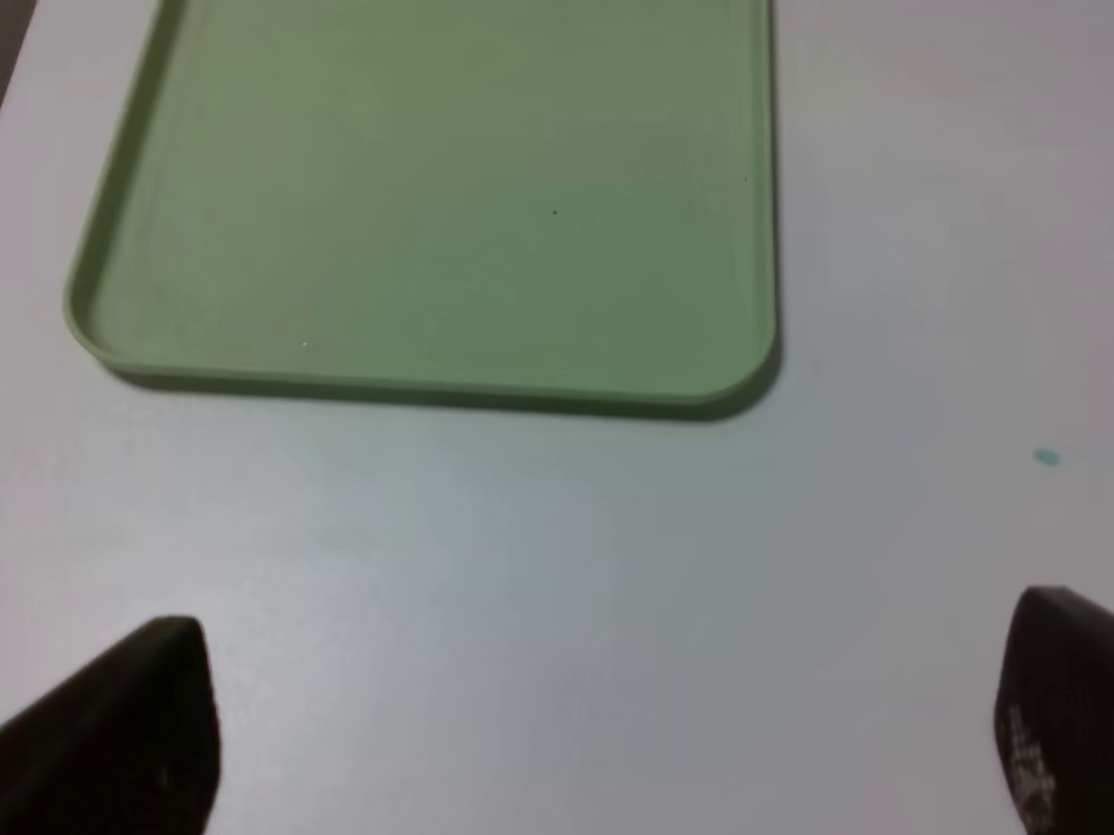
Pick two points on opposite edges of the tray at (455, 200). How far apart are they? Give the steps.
True size ≈ 26.0 cm
Edge pixels: (96, 207), (771, 207)
Size in the image = 771 − 96 = 675 px
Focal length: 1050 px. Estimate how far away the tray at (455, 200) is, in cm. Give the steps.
Depth = focal length × true size ÷ size in the image = 1050 × 26.0 ÷ 675 = 40.4 cm
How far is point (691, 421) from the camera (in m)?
0.373
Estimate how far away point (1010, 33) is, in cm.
45.2
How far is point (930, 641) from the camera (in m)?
0.111
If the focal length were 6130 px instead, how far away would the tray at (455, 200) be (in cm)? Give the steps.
Depth = focal length × true size ÷ size in the image = 6130 × 26.0 ÷ 675 = 236.1 cm
